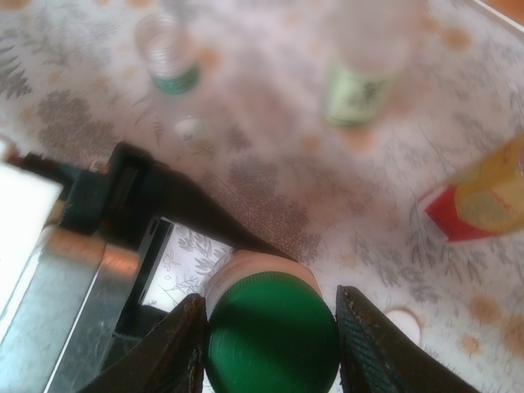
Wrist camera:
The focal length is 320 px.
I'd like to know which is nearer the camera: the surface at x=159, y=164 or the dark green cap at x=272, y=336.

the dark green cap at x=272, y=336

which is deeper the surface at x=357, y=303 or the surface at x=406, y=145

the surface at x=406, y=145

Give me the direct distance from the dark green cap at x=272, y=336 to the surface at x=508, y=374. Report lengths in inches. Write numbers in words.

thirteen inches

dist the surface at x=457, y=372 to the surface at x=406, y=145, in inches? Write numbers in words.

nine inches

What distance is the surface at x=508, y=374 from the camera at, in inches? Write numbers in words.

twelve inches

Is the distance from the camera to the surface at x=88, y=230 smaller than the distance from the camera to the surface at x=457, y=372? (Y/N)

Y

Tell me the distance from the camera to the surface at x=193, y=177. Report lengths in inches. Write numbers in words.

fourteen inches

